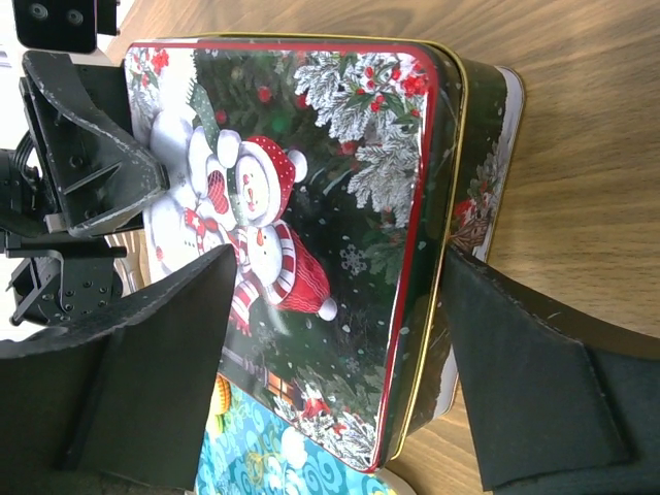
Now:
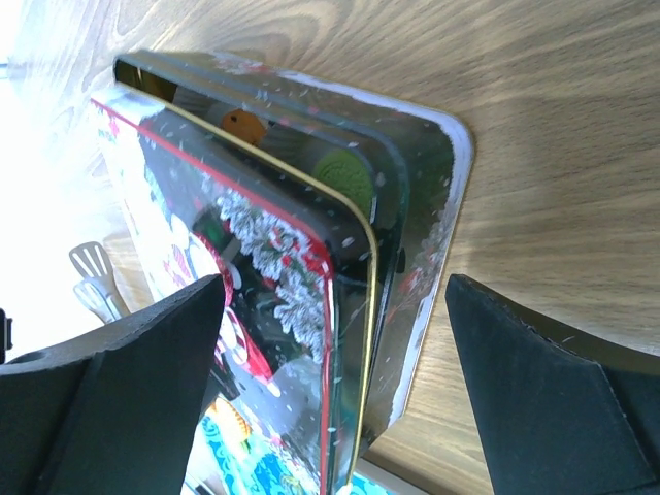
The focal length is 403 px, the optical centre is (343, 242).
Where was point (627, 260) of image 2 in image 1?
[530, 233]
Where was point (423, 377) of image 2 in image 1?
hidden
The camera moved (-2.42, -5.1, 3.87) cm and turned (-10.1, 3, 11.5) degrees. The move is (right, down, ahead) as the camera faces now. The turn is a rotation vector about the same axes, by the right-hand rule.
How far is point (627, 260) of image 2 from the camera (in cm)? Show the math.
In image 1: (530, 233)
Lens distortion: small
Without the rotation = (530, 233) rotated by (10.1, -3, -11.5) degrees = (497, 127)
Disparity in y = 127 - 260 = -133 px
Pixels from centre = 127 - 242 = -115 px
Depth = (focal length * move down - pixels from centre * move ahead) / disparity = (403 * (-5.1) - (-115) * 3.87) / (-133) = (-2055.3 - (-445.05)) / (-133) = -1610.25 / (-133) = 12.1 cm
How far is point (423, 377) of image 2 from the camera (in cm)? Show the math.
In image 1: hidden, so can't triangulate
Estimated depth ~ 19.2 cm
